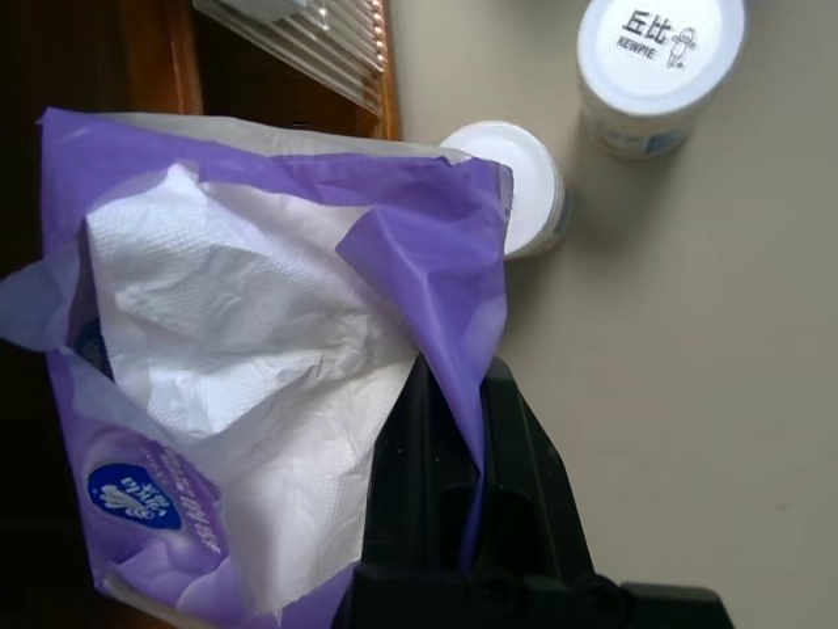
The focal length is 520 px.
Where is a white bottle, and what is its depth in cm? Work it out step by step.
Position in the image: (656, 58)
Edge pixels: (580, 79), (724, 79)
Size in the image = 724 - 580 = 144 px
Physical size ≈ 4.4 cm
Distance = focal length × physical size / size in the image = 520 × 4.4 / 144 = 15.9 cm
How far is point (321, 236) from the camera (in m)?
0.096
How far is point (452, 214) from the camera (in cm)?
10.0
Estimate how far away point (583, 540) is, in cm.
6.5
